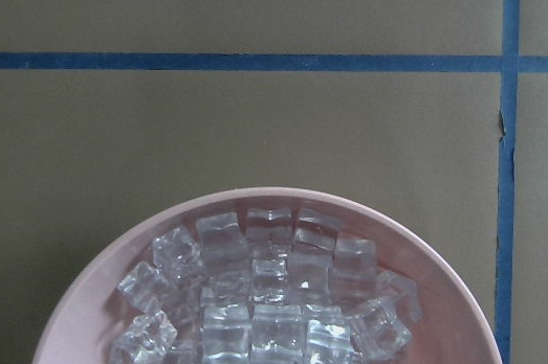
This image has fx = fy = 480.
To bring the pink bowl at x=454, y=356 to the ice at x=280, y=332, is the motion to the right or to the left in the image? Format: JSON
=> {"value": "left"}
Is the ice too wide relative to a 40 millimeters gripper opening? Format: JSON
=> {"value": false}
